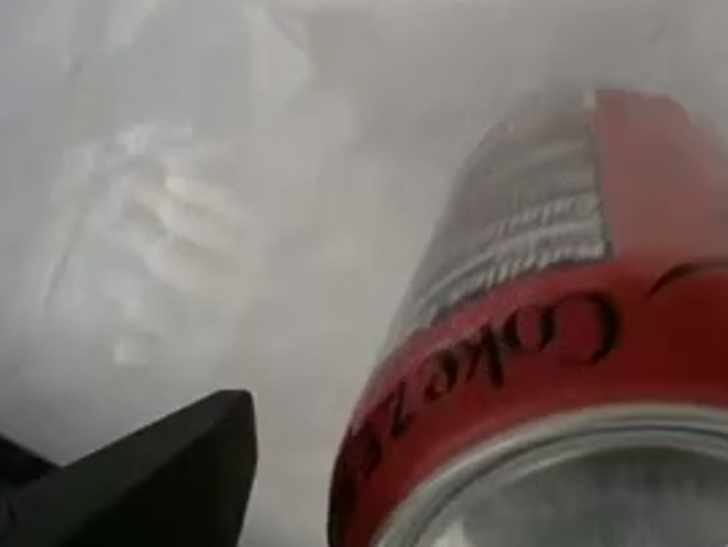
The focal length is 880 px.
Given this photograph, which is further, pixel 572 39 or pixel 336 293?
pixel 336 293

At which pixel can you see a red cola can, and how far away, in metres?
(642,467), 0.068 metres

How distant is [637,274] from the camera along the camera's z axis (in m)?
0.075

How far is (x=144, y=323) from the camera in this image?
0.710 feet

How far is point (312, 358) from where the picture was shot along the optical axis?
0.691 ft

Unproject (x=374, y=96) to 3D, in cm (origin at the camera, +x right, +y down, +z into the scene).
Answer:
(0.3, -3.7, 18.5)

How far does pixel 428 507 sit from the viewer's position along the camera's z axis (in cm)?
7.2

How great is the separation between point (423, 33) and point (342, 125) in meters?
0.026

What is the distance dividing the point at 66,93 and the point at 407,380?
14.4 centimetres

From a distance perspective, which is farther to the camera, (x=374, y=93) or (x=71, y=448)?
(x=71, y=448)

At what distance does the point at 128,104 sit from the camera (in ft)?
0.647

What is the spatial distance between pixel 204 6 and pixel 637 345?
142 millimetres

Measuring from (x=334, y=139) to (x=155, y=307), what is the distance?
0.201ft

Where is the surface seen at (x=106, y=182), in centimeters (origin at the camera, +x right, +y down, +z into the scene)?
(-5.7, -2.0, 20.5)

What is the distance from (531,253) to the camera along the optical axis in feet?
0.283

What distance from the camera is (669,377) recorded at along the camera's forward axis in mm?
67

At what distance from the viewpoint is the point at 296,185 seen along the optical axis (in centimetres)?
19.6

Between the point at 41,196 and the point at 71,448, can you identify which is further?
the point at 71,448
